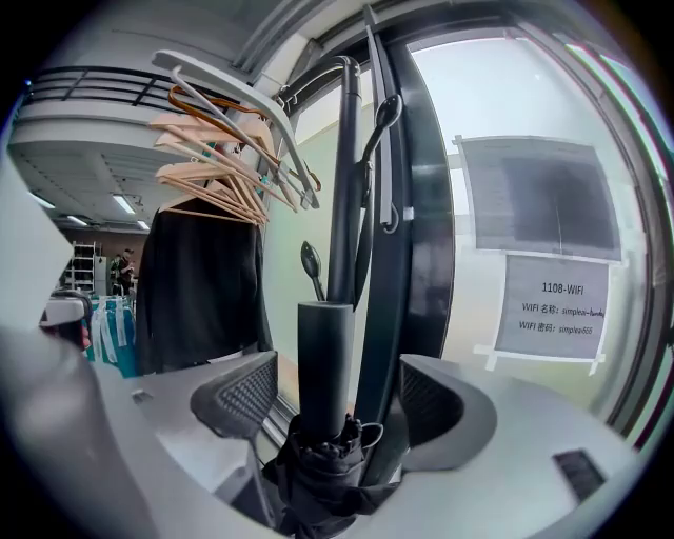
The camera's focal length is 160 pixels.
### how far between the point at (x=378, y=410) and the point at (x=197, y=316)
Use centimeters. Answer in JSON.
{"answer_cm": 71.4}

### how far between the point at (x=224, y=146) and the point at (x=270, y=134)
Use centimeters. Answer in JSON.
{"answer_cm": 15.2}

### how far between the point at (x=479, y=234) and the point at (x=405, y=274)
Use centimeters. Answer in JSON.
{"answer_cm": 19.5}

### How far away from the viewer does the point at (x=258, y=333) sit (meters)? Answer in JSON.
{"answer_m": 0.688}

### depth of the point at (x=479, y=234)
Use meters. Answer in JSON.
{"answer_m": 0.278}

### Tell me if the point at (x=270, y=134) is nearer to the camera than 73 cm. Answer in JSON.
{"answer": true}

